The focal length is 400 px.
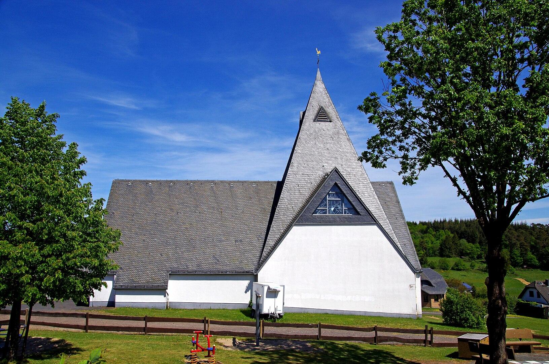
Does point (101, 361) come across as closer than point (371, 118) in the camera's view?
Yes

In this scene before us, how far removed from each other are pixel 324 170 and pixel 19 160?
55.8 ft

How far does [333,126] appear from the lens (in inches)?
1051

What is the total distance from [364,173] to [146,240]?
14237mm

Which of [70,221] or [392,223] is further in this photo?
[392,223]

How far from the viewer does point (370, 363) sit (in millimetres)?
12625

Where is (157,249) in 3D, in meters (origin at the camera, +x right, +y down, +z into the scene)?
(-7.08, 4.11, 23.97)

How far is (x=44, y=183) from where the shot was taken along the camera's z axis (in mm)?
11461

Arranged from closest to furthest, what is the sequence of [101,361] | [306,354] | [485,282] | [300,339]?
[101,361], [485,282], [306,354], [300,339]

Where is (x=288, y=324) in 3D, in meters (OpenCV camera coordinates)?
(0.62, 6.07, 16.83)

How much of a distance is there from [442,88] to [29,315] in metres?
13.9

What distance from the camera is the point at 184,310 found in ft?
73.6

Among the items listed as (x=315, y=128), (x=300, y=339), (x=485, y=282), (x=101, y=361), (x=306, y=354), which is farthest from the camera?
(x=315, y=128)

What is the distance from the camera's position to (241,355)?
1331 cm

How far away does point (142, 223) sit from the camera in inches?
994

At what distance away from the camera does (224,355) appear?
13195mm

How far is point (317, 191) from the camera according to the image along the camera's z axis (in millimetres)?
23844

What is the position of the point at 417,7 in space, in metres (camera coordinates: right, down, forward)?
(4.12, -5.02, 11.42)

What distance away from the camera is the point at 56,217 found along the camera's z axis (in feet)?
38.7

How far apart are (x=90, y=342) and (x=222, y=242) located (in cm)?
1123

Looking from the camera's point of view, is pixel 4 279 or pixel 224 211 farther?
pixel 224 211

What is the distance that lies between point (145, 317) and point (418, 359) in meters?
10.5

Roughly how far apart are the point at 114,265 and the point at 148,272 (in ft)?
31.3
